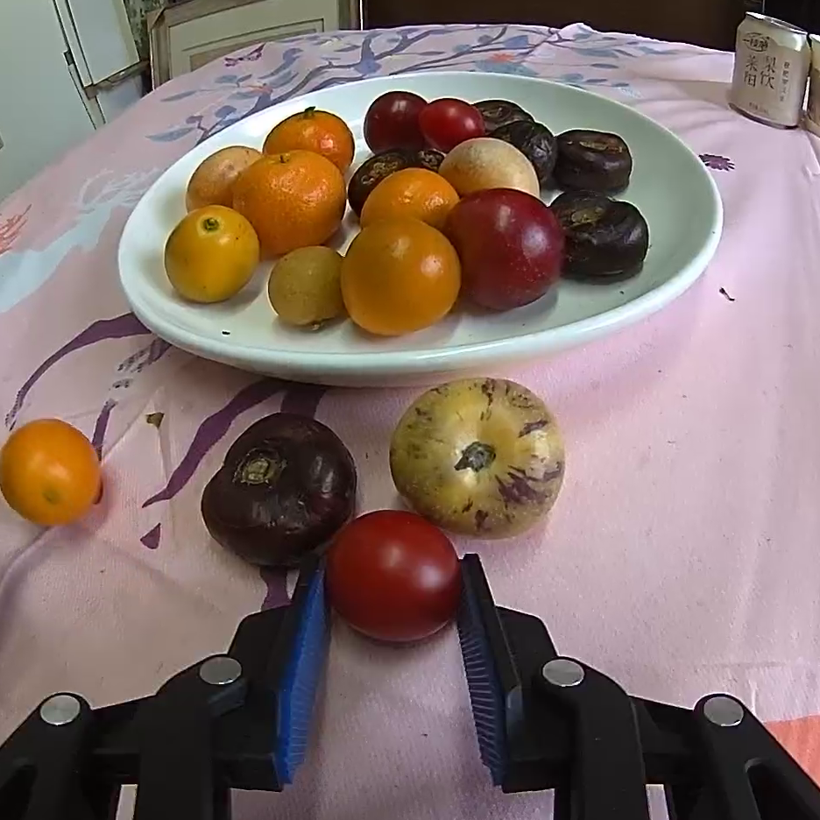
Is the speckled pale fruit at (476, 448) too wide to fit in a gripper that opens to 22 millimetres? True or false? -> True.
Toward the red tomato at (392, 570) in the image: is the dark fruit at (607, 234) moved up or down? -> Down.
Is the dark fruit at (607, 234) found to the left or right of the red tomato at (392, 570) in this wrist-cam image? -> Right.
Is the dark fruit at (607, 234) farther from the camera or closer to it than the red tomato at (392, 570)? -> Farther.
